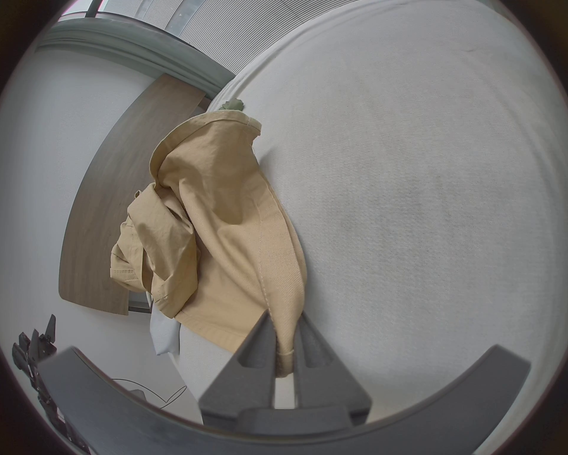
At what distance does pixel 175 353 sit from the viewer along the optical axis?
0.202 m

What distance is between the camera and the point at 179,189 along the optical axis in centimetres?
16.2

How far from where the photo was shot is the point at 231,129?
0.377 feet

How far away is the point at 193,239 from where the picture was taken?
0.160 metres

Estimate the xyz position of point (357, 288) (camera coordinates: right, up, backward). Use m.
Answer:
(0.037, -0.031, -0.070)

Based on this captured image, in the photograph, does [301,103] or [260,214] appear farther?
[301,103]

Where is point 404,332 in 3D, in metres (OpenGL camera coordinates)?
(0.054, -0.047, -0.049)

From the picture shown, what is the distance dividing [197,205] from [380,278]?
0.155 metres

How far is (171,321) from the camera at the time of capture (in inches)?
8.48

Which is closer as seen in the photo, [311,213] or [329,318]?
[329,318]

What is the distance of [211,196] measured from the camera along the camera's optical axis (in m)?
0.125

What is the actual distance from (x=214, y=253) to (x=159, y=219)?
93 mm

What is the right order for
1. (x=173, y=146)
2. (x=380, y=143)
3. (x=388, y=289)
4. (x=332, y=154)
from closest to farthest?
(x=388, y=289) < (x=380, y=143) < (x=332, y=154) < (x=173, y=146)

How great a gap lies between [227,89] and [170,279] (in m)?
0.984

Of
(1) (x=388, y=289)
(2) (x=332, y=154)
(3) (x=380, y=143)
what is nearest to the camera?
(1) (x=388, y=289)

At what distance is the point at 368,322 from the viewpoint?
61mm

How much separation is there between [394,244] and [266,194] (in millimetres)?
100

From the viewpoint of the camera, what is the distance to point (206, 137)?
11.3 centimetres

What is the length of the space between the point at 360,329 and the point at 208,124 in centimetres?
18.1

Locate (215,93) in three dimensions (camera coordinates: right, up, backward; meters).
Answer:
(-0.513, 1.008, -0.866)

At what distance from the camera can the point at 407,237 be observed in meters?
0.061

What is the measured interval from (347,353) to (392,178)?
97mm

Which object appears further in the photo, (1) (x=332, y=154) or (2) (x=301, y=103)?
(2) (x=301, y=103)
